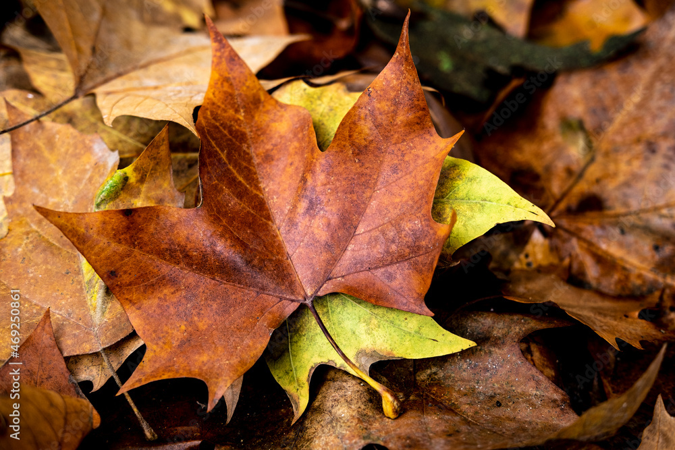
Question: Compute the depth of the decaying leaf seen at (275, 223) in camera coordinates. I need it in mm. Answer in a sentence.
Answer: Its depth is about 177 millimetres.

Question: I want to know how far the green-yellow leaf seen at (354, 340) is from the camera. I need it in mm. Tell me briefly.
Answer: 181 millimetres.

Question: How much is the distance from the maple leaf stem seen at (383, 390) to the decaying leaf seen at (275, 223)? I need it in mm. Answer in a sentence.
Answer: I get 73 millimetres.

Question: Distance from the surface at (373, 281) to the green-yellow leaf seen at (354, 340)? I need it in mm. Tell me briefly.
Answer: roughly 26 millimetres

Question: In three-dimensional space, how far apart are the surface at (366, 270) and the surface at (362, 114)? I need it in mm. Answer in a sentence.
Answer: The distance is about 58 millimetres.

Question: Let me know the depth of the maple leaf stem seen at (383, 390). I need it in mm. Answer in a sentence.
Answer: That's 168 millimetres.

